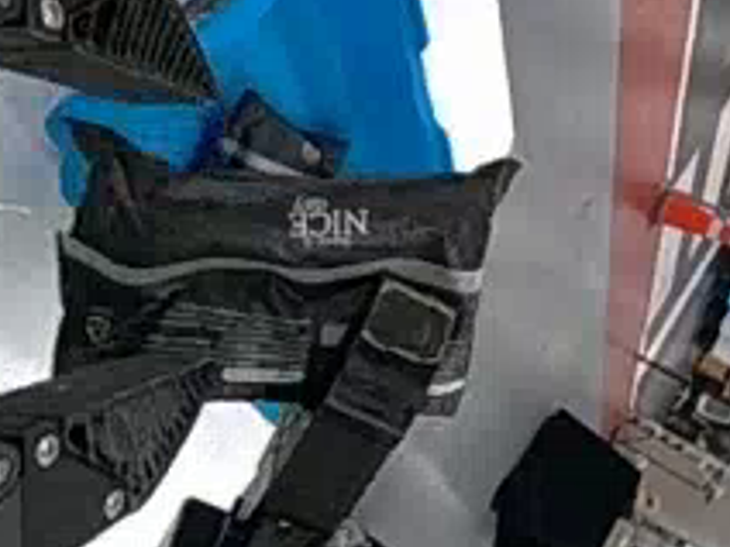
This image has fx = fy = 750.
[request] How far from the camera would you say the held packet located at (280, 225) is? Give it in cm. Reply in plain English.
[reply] Seen from the camera, the held packet located at (280, 225) lies at a depth of 21.9 centimetres.
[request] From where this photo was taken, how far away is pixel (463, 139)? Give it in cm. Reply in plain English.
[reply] The depth of pixel (463, 139) is 75.1 centimetres.
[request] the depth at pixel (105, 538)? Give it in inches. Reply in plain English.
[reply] From the viewpoint of this photo, pixel (105, 538) is 23.1 inches away.
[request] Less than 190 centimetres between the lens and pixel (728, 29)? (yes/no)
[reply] no
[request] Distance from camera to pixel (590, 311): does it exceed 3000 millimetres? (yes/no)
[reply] yes
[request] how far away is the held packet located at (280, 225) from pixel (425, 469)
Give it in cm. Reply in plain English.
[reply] The distance separating pixel (425, 469) and the held packet located at (280, 225) is roughly 343.0 centimetres.
